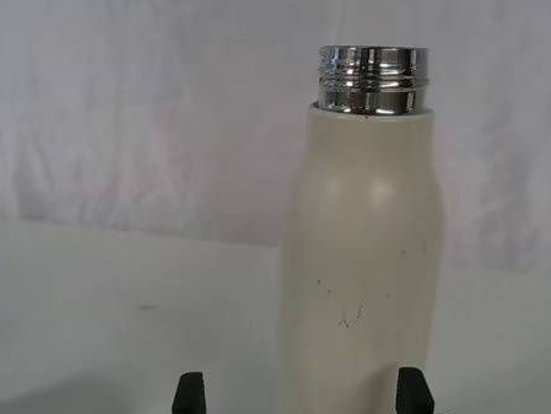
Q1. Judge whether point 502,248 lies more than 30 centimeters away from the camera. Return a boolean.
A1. True

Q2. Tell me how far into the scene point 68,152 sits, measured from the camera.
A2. Approximately 67.1 centimeters

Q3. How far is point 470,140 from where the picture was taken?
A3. Approximately 54.0 centimeters

